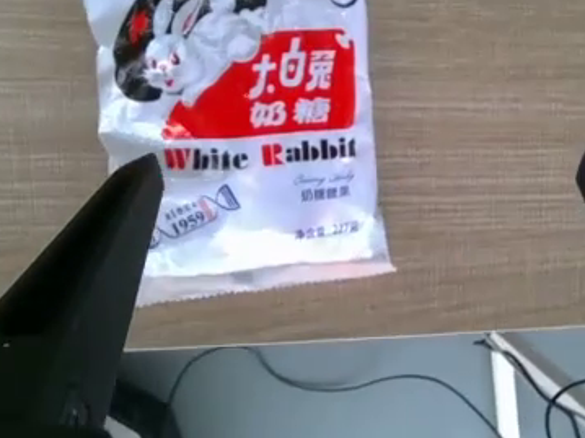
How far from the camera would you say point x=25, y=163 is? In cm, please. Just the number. 27.2
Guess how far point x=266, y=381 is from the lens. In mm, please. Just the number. 1057
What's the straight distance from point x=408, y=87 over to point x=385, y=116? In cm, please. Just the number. 2.0
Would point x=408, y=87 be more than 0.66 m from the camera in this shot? No
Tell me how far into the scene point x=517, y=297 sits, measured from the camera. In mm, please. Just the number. 300
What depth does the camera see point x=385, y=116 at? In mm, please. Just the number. 280
